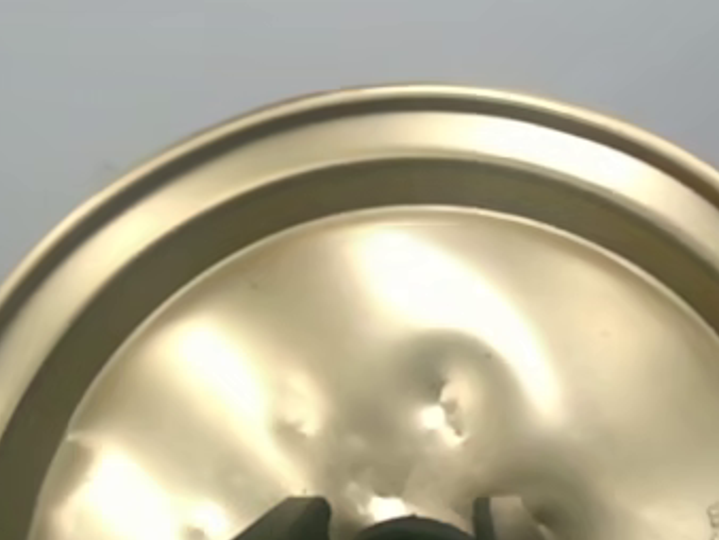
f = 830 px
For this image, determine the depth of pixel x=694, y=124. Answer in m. 0.479 meters
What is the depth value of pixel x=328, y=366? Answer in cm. 14.4 centimeters
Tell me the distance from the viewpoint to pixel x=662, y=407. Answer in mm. 133 millimeters
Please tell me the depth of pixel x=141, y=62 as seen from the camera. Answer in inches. 16.1 inches
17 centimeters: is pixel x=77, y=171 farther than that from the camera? yes
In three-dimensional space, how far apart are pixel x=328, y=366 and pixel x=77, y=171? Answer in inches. 11.9 inches
